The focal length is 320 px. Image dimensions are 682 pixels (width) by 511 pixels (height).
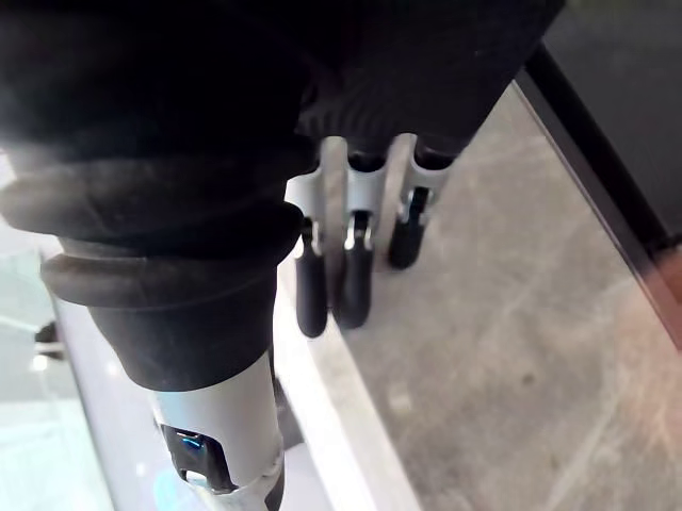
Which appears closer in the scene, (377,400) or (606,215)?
(377,400)

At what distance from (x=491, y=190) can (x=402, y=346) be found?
103mm

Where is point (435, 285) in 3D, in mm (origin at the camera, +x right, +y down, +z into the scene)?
(49, 7, 153)

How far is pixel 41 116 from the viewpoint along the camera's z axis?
37 mm

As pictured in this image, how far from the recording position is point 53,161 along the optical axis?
0.135 ft

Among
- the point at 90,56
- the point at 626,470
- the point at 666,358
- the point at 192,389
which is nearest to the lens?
the point at 90,56

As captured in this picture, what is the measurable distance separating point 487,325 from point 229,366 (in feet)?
0.419

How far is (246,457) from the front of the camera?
7.8 centimetres

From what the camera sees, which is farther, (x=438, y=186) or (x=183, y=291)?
(x=438, y=186)

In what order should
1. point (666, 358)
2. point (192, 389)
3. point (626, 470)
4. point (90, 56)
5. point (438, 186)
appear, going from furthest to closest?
point (666, 358), point (626, 470), point (438, 186), point (192, 389), point (90, 56)

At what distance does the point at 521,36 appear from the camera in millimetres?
59

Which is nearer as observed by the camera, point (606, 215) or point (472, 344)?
point (472, 344)

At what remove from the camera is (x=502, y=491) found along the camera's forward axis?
0.133m

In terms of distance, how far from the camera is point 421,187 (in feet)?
0.406

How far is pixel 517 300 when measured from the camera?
0.160 m

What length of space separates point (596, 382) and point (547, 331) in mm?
33

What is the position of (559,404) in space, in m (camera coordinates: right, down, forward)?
(0.104, 0.060, 0.148)

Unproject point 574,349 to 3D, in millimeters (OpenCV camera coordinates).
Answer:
(118, 38, 158)

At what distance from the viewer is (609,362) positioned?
6.31 inches

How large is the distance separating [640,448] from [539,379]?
0.195ft

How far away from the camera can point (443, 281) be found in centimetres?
15.5

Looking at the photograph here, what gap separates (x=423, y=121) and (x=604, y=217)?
17.5 cm
